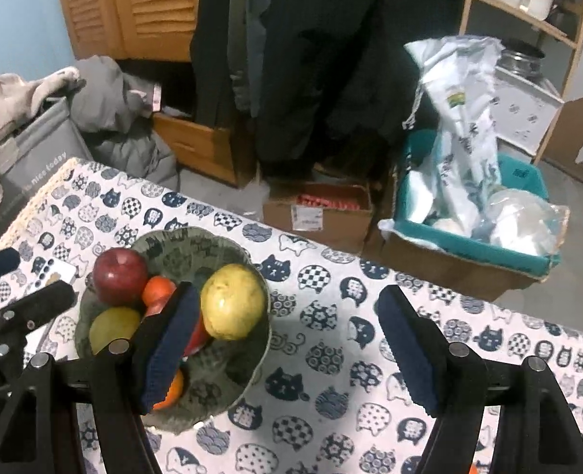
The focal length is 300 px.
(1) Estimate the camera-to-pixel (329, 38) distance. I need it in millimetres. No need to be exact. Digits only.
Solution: 377
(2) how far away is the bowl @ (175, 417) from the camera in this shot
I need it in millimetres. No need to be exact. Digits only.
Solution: 268
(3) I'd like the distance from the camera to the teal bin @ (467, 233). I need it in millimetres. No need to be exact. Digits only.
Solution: 465
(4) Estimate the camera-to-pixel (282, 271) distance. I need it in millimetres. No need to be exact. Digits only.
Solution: 369
